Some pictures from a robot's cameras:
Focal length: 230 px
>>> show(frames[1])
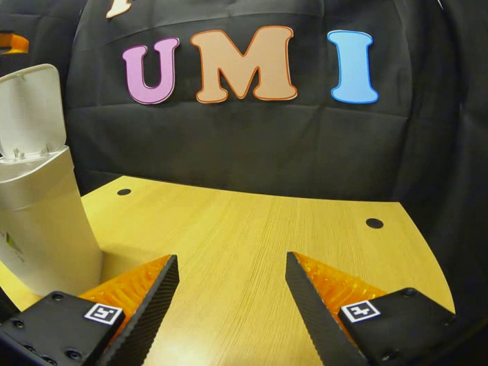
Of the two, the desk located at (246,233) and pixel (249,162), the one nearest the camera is the desk located at (246,233).
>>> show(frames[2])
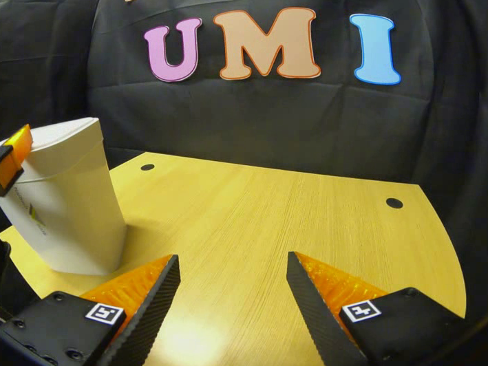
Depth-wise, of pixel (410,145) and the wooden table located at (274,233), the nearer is the wooden table located at (274,233).
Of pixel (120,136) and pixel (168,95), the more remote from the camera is pixel (120,136).
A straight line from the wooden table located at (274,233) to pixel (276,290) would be 0.15 m long.
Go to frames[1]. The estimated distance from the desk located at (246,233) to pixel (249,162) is 0.31 m.
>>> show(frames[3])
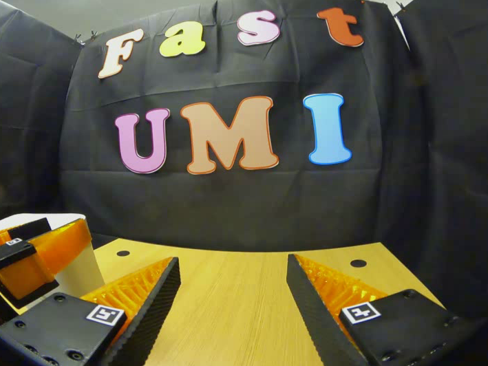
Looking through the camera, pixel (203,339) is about 0.33 m away.
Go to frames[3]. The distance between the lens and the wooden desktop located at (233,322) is 0.39 m.
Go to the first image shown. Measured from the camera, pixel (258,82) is 0.65 m away.
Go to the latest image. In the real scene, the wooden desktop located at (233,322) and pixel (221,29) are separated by 1.14 m, point to point.
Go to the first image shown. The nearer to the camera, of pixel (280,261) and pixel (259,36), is pixel (280,261).
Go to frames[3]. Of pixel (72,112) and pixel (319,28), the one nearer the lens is pixel (319,28).
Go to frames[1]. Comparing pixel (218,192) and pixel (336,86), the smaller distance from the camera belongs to pixel (336,86).
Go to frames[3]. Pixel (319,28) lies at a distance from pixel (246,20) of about 0.31 m.
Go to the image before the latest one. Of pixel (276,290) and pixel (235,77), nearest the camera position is pixel (276,290).
